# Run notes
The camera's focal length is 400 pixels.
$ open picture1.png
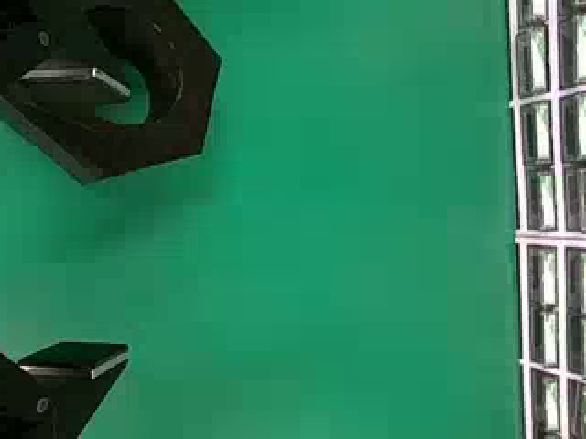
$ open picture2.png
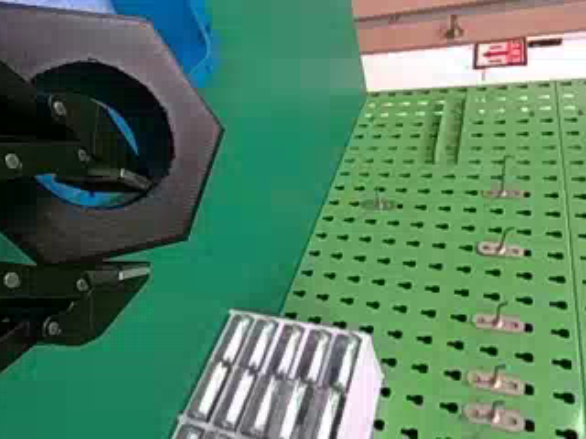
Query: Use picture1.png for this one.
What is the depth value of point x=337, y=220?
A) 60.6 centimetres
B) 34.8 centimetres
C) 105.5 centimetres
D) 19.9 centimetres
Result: B)
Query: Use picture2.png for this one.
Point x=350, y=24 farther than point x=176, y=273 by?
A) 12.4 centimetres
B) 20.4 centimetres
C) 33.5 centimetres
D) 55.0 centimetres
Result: D)
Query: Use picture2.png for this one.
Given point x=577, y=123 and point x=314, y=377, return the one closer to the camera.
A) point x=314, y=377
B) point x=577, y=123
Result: A)
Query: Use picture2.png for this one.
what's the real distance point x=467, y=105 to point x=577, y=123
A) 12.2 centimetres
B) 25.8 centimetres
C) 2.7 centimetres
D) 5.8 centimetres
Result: B)
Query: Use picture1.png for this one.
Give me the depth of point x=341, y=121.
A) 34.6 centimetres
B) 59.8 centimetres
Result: A)
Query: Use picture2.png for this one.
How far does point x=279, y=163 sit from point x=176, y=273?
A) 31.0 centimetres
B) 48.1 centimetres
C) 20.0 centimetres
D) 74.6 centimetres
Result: A)
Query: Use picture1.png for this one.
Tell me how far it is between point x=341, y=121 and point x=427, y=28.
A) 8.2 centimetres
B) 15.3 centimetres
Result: B)
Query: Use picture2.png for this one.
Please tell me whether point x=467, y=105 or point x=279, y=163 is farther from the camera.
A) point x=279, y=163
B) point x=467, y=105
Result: B)
